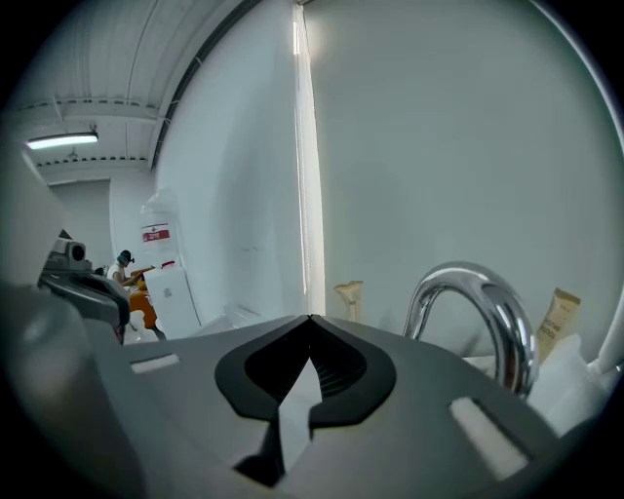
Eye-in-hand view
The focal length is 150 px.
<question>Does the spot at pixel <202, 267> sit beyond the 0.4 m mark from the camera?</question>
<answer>Yes</answer>
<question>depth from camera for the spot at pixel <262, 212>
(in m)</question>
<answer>Around 0.318 m</answer>
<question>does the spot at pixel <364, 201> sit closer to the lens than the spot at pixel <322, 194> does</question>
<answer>Yes</answer>
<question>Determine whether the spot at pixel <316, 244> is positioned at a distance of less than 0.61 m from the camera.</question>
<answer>Yes</answer>
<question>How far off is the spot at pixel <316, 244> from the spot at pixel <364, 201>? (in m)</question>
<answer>Around 0.177 m</answer>
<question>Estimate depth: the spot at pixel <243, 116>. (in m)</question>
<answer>Around 0.316 m</answer>
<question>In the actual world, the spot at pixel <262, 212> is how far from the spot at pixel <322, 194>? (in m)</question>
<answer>Around 0.180 m</answer>
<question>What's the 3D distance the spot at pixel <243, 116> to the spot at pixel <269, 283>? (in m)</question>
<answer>Around 0.469 m</answer>
